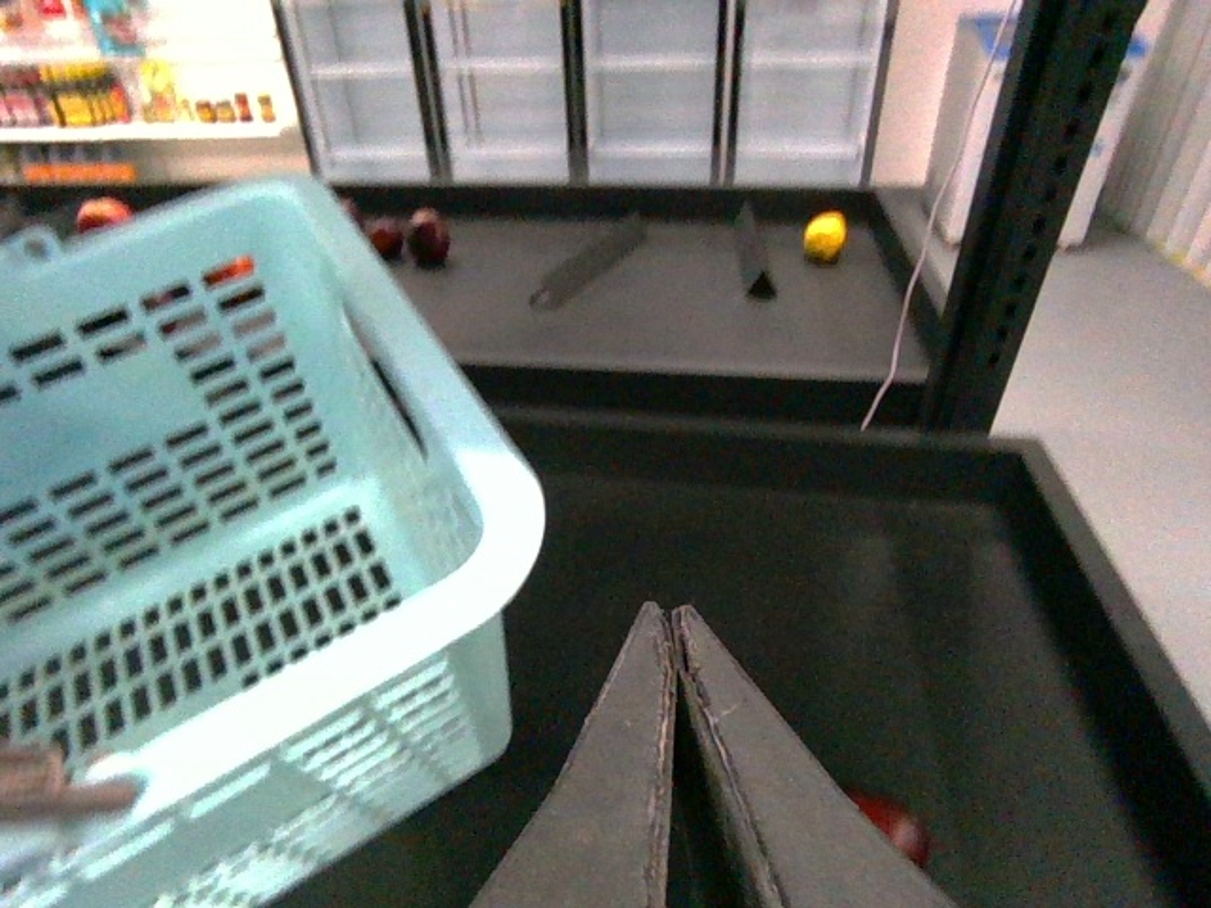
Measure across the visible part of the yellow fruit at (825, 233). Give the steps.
Physical size ~ 8.4 cm
Endpoints: (825, 212), (825, 263)
Size in pixels = 263 - 212 = 51 px
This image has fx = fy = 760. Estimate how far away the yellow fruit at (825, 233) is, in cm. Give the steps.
Depth = focal length * physical size / size in pixels = 760 * 8.4 / 51 = 125.2 cm
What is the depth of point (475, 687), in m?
0.275
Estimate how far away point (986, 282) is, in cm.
67.2
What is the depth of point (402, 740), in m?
0.266
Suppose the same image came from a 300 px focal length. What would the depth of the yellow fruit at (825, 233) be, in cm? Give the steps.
Depth = focal length * physical size / size in pixels = 300 * 8.4 / 51 = 49.4 cm
